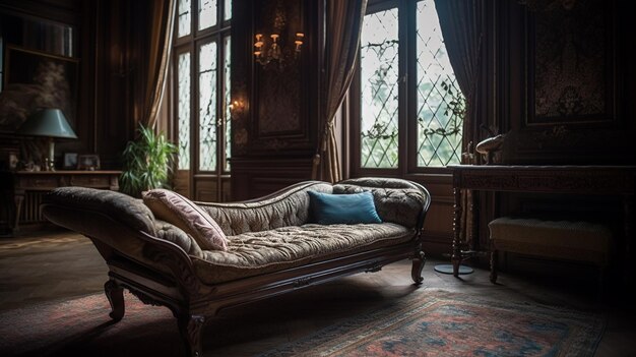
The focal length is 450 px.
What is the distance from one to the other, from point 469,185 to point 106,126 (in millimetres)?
4792

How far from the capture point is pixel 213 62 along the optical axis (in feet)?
18.1

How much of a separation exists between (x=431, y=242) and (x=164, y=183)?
3.64 m

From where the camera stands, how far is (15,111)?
4.97 metres

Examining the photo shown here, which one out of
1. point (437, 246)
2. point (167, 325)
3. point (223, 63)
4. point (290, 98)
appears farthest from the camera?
point (223, 63)

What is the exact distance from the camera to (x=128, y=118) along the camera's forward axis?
600cm

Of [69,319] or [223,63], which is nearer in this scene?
[69,319]

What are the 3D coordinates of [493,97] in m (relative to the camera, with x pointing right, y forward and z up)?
(1.25, 3.20, 0.58)

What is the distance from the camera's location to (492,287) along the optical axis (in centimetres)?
271

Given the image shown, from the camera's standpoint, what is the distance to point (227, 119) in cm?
526

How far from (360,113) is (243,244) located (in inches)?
90.0

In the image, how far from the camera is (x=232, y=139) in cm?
488

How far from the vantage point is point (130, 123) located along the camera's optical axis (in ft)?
19.7

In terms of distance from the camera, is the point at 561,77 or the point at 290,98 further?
the point at 290,98

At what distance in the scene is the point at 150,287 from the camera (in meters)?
1.82

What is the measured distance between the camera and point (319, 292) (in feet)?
8.53

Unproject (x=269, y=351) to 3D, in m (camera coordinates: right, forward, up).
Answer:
(-0.19, 1.77, -0.68)

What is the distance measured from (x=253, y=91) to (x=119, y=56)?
245cm

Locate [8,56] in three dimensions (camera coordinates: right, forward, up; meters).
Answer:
(-3.41, 4.95, 1.34)

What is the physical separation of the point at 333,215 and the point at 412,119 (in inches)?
53.7

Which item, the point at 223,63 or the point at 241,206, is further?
the point at 223,63

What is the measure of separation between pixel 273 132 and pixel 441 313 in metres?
2.73

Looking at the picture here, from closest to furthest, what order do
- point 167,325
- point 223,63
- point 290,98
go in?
1. point 167,325
2. point 290,98
3. point 223,63
